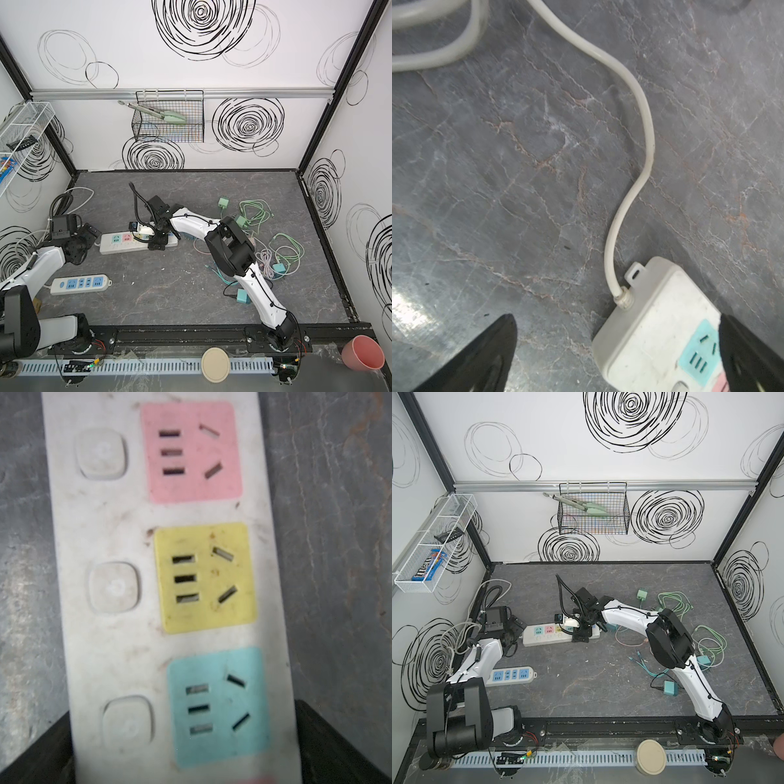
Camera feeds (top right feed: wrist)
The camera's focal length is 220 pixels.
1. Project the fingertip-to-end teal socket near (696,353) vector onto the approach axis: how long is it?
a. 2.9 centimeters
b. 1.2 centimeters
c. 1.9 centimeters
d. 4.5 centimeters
a
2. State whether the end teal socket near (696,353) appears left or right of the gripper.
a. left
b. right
b
